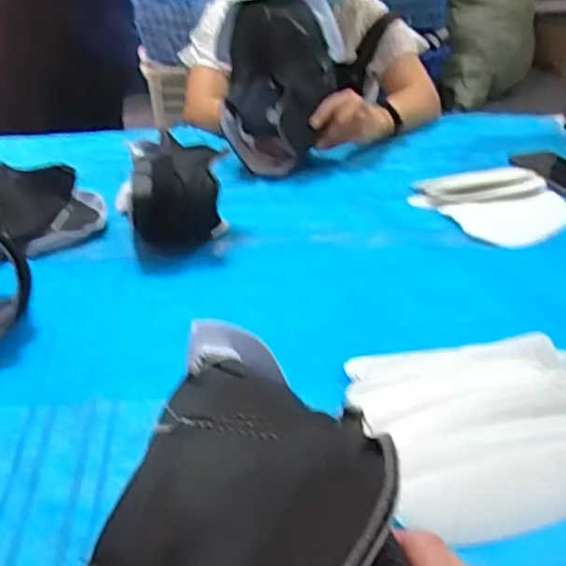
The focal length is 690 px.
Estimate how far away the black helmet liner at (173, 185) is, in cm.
87.1
